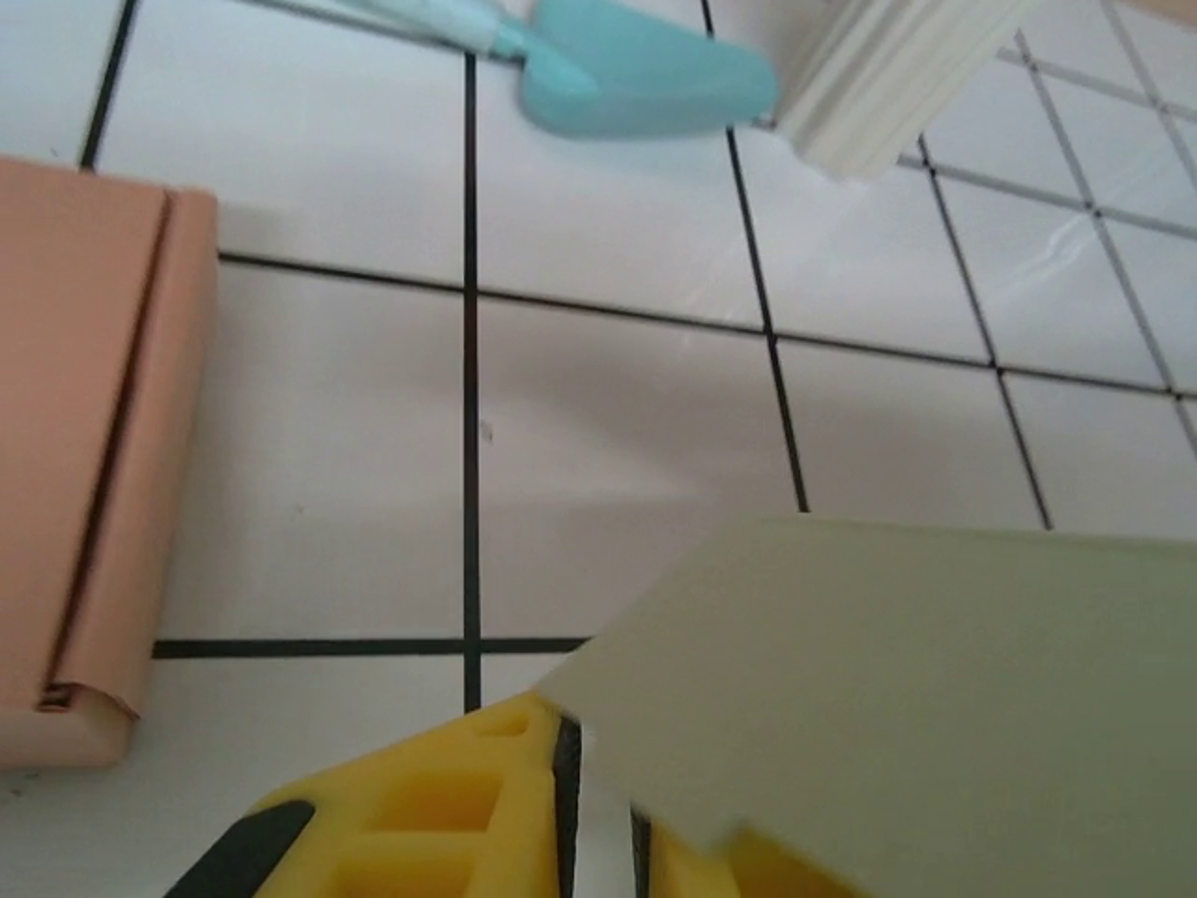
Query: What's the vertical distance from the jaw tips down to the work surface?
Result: 8.2 centimeters
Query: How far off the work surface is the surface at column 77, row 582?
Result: 4.0 centimeters
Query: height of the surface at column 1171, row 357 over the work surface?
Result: 0.0 centimeters
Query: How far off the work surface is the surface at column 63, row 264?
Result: 4.1 centimeters
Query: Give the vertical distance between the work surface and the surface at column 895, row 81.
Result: 4.4 centimeters
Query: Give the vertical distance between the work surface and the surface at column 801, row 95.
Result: 1.8 centimeters
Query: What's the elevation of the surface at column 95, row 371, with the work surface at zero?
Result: 4.2 centimeters
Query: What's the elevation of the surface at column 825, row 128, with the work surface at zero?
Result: 1.6 centimeters
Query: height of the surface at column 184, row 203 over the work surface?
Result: 4.2 centimeters
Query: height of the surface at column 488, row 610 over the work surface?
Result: 0.0 centimeters
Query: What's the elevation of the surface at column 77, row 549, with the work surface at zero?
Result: 4.2 centimeters
